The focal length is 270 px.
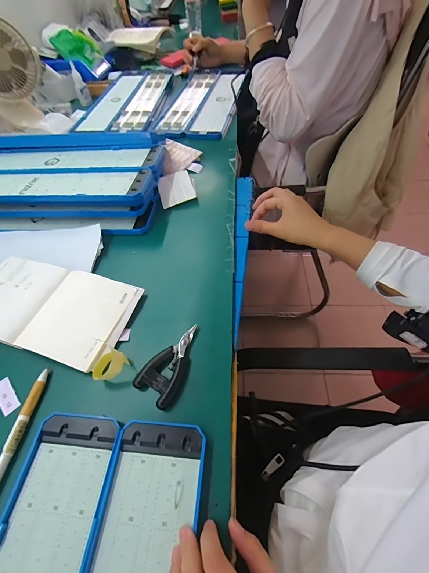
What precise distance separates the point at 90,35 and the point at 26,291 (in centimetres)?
111.3

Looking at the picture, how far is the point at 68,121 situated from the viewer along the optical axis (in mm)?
695

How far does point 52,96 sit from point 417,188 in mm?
1981

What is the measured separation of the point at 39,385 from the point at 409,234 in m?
1.954

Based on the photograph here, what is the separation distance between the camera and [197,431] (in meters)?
0.270

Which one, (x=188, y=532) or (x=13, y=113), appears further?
(x=13, y=113)

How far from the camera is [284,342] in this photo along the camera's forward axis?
1162 mm

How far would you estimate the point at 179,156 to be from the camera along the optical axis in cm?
60.4

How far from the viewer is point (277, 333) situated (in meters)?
1.175

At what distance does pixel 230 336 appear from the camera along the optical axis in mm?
331

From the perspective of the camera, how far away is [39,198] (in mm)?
472

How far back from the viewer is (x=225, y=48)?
94.0cm

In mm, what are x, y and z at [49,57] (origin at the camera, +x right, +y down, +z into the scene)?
(-532, -736, 877)

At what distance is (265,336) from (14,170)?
979 mm

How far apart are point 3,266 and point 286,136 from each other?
2.025ft

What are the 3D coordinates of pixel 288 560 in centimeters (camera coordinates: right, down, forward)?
(7.5, 27.4, 27.3)

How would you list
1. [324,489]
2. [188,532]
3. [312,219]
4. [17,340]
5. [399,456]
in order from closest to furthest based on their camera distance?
1. [188,532]
2. [399,456]
3. [324,489]
4. [17,340]
5. [312,219]

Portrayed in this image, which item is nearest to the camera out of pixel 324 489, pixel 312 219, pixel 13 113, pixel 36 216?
pixel 324 489

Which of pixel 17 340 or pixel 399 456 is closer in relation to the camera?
pixel 399 456

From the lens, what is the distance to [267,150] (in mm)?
747

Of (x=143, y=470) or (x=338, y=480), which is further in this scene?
(x=338, y=480)

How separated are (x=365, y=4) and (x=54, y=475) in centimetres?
83.9

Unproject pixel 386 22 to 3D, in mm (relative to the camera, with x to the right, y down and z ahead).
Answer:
(342, -524, 542)
